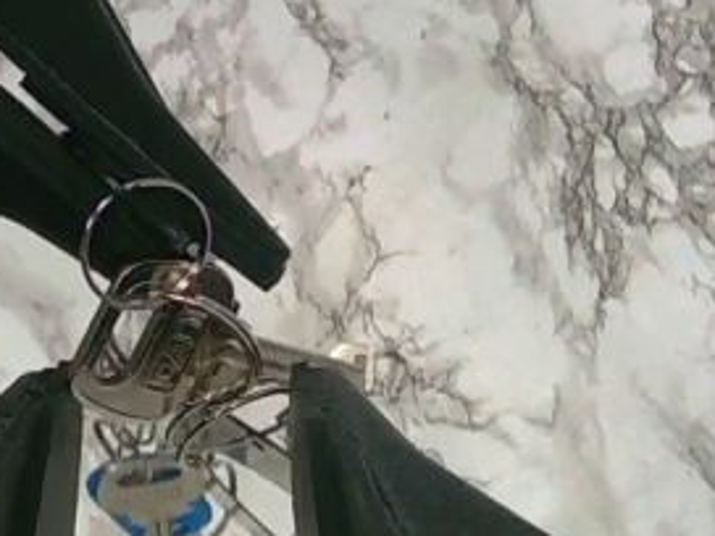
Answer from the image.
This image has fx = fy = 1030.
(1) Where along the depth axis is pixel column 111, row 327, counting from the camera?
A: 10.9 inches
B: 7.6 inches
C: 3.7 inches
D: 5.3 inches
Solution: D: 5.3 inches
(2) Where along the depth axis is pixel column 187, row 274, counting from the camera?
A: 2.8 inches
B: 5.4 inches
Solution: B: 5.4 inches
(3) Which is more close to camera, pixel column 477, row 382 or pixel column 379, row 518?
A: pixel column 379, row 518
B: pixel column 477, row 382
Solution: A: pixel column 379, row 518
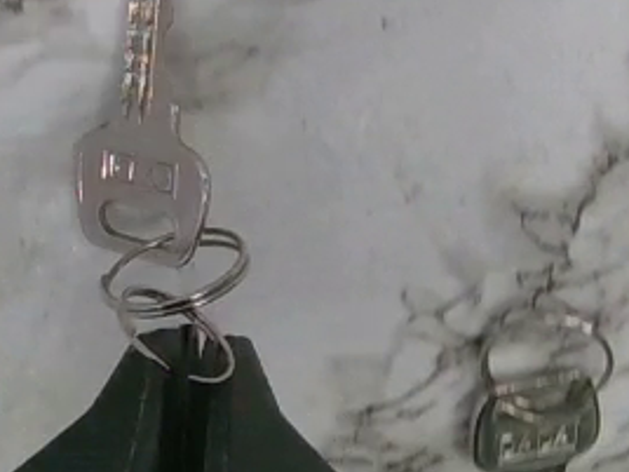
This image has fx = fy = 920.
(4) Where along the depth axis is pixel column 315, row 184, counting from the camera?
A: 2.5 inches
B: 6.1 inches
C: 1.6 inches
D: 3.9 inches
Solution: B: 6.1 inches
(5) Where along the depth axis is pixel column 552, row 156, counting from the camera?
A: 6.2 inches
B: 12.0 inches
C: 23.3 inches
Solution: A: 6.2 inches
